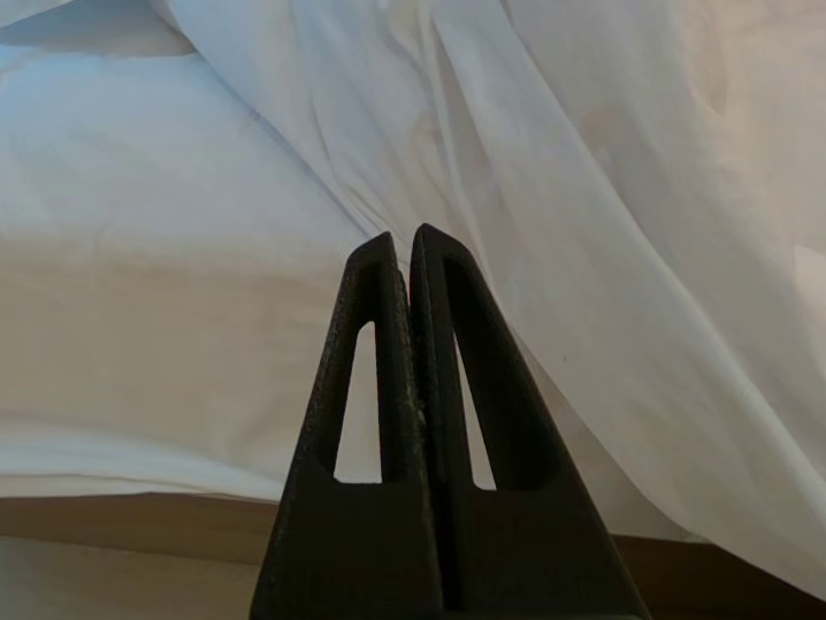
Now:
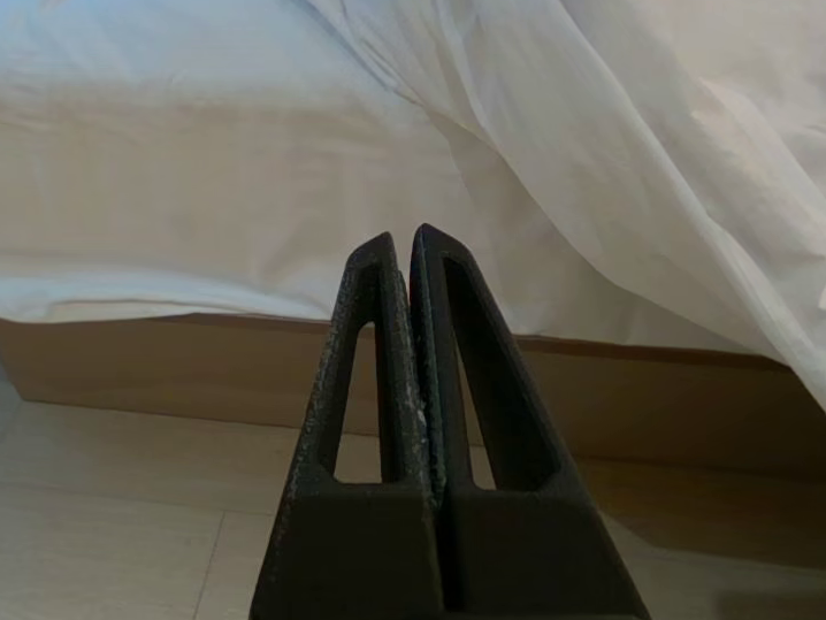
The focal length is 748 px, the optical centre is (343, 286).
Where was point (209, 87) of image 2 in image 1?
[150, 244]
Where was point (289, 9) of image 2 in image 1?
[252, 137]
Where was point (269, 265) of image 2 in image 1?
[238, 436]
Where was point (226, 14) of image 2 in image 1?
[172, 142]
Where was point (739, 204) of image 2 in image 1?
out of view
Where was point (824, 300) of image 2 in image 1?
out of view
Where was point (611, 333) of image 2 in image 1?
[669, 532]
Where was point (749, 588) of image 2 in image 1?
out of view
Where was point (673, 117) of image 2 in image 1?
[807, 383]
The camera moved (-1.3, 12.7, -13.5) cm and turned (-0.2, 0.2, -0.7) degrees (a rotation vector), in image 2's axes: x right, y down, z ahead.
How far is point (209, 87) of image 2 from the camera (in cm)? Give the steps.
Same point in image 1: (150, 244)
Lens distortion: small
Corrected for the turn = (150, 244) rotated by (0.2, -0.2, 0.7) degrees = (148, 239)
Shift in y = 239 − 87 = 152 px
Pixels from centre = 239 − 286 = -47 px
Depth = (focal length × move down − pixels from centre × move ahead) ÷ shift = (748 × 12.7 − (-47) × (-13.5)) ÷ 152 = (9499.6 − 634.5) ÷ 152 = 8865.1 ÷ 152 = 58.3 cm
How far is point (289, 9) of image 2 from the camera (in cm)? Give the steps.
Same point in image 1: (252, 137)
Lens distortion: small
Corrected for the turn = (252, 137) rotated by (0.2, -0.2, 0.7) degrees = (251, 133)
Shift in y = 133 − 9 = 124 px
Pixels from centre = 133 − 286 = -153 px
Depth = (focal length × move down − pixels from centre × move ahead) ÷ shift = (748 × 12.7 − (-153) × (-13.5)) ÷ 124 = (9499.6 − 2065.5) ÷ 124 = 7434.1 ÷ 124 = 60.0 cm
